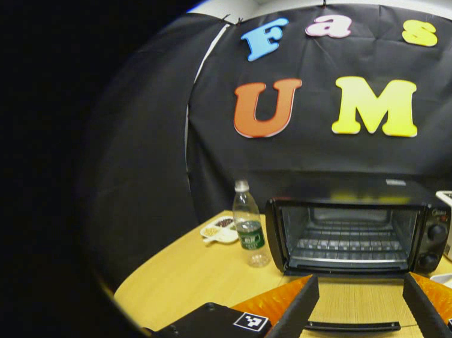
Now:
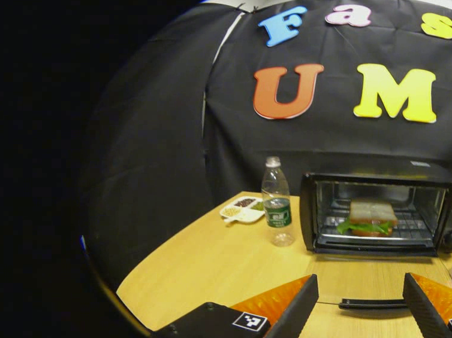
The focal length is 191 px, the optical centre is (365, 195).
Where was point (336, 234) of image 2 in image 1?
[309, 256]
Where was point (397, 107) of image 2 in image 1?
[376, 121]
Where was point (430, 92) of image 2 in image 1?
[410, 104]
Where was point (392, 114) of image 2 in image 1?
[371, 129]
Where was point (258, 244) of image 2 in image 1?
[235, 265]
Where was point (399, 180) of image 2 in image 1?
[369, 204]
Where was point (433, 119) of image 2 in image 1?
[414, 132]
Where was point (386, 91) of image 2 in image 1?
[365, 105]
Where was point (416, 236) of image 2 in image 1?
[393, 258]
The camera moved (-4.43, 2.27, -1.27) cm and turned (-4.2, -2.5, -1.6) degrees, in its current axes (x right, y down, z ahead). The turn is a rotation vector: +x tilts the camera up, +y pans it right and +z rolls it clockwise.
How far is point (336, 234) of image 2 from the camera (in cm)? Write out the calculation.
Same point in image 1: (309, 256)
Lens distortion: too large to triangulate
Estimated depth ~ 38.4 cm
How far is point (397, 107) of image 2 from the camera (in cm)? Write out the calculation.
Same point in image 1: (376, 121)
Lens distortion: too large to triangulate
Estimated depth ~ 67.8 cm
